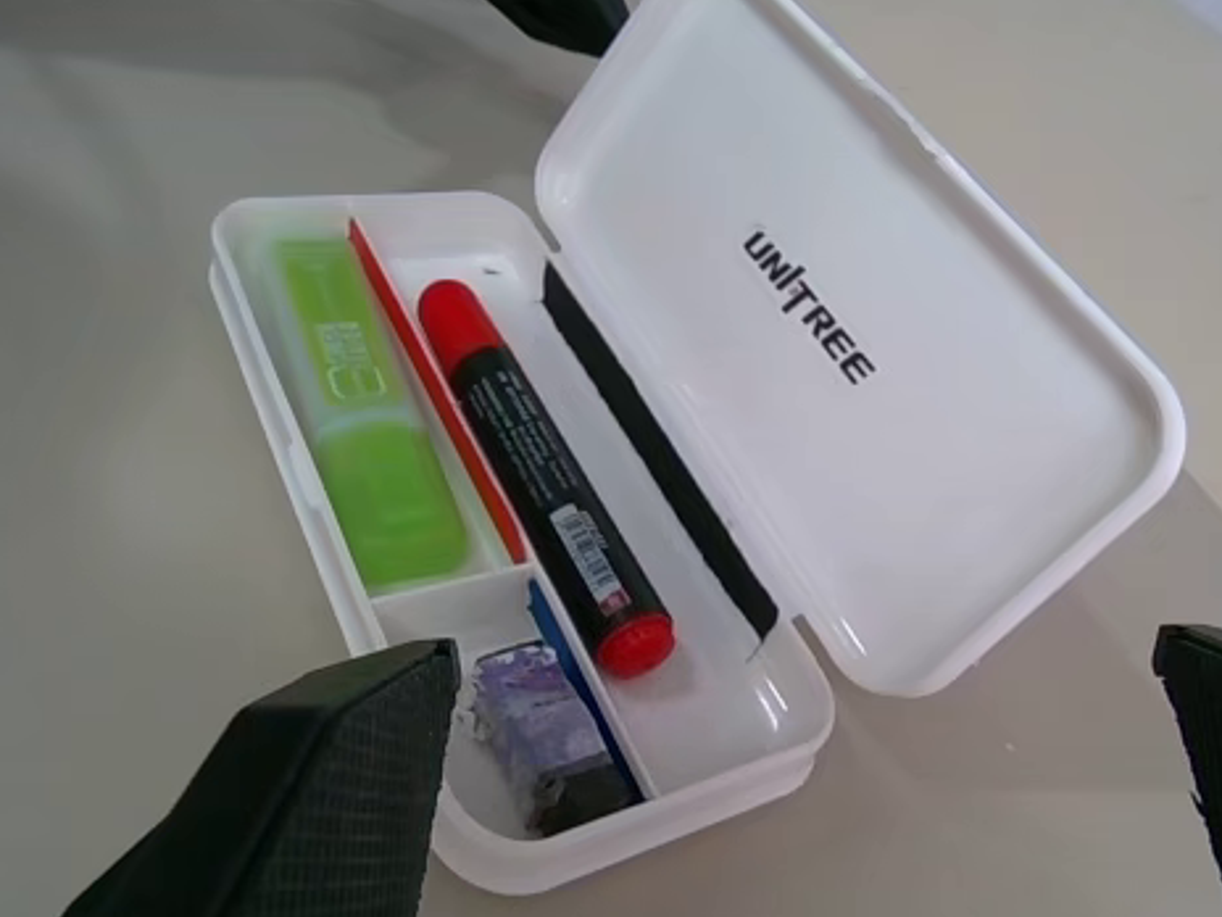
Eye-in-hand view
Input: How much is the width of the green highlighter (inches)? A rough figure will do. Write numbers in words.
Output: one inch
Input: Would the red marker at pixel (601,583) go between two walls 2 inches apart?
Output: yes
